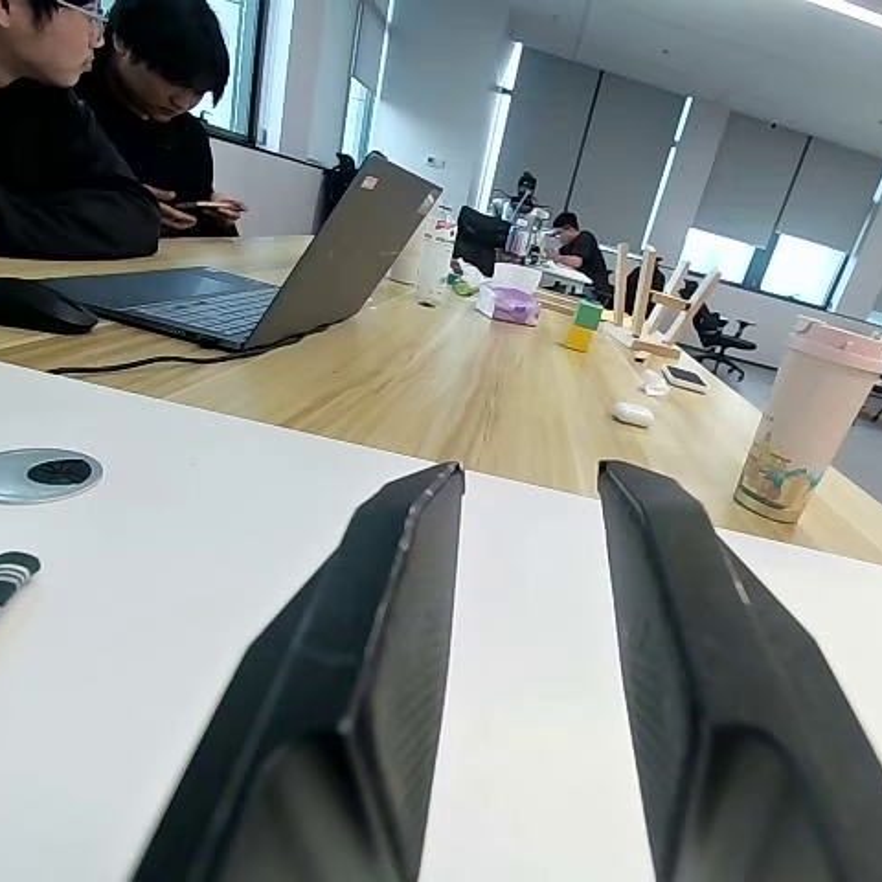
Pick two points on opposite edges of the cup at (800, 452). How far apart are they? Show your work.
Real size ≈ 17.5 cm
Opposite edges: (775, 520), (847, 331)
Apparent size = √((847 - 775)² + (520 - 331)²) = 202 px
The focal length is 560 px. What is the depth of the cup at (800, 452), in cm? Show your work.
Distance from the camera = focal length · real size / apparent size = 560 · 17.5 / 202 = 48.5 cm
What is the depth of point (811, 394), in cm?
46.7
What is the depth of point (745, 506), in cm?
53.9
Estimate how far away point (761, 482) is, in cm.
51.5
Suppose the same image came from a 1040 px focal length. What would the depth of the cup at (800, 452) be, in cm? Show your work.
Distance from the camera = focal length · real size / apparent size = 1040 · 17.5 / 202 = 90.1 cm
